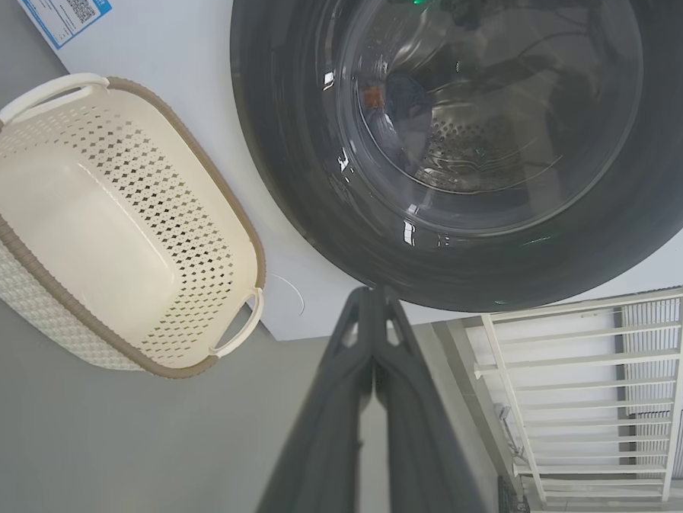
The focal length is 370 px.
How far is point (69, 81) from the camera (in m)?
0.315
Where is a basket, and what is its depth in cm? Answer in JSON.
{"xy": [94, 222], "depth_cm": 44.5}
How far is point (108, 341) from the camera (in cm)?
31.0
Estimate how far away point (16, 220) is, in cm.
37.0
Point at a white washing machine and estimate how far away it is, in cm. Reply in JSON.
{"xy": [502, 138], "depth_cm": 41.3}
